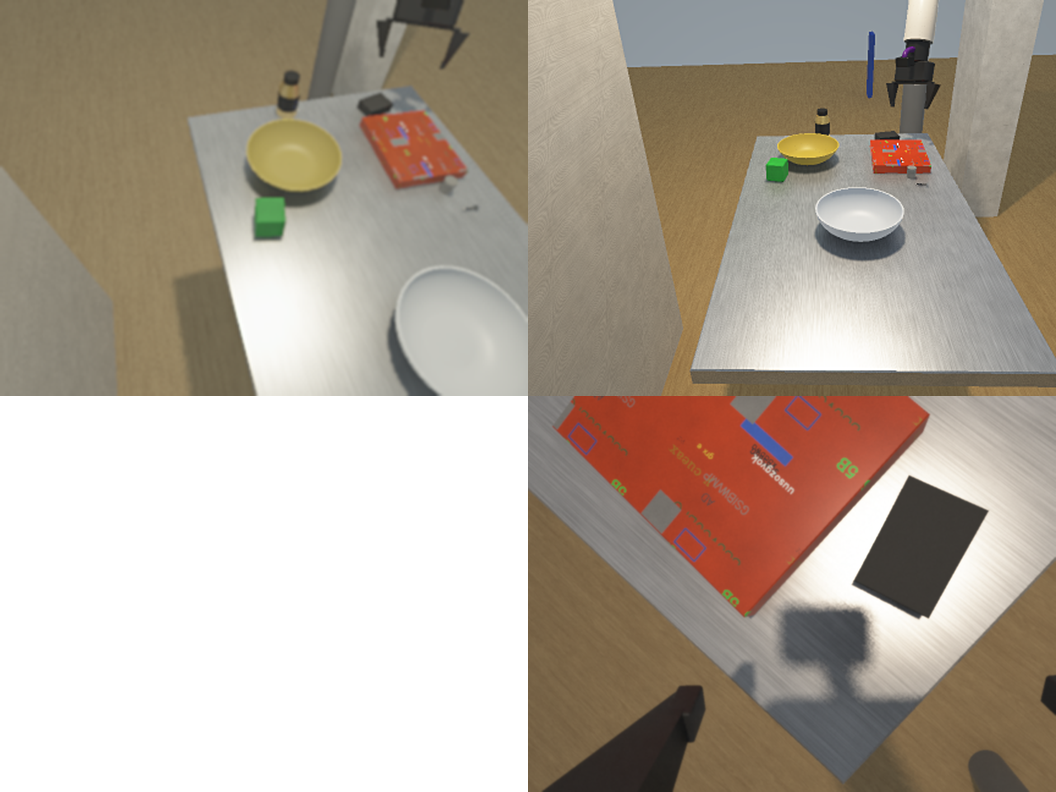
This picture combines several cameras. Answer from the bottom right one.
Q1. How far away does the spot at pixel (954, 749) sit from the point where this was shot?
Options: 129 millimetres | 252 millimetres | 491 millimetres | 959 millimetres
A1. 959 millimetres

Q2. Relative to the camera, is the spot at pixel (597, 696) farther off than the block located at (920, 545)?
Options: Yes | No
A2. Yes

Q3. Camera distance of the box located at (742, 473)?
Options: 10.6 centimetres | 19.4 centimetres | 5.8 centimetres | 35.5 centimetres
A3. 19.4 centimetres

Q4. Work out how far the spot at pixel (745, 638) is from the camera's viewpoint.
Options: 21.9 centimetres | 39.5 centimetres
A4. 21.9 centimetres

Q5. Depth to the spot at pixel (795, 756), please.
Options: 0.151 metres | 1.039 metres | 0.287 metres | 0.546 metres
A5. 1.039 metres

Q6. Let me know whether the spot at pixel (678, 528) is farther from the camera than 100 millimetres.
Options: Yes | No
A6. Yes

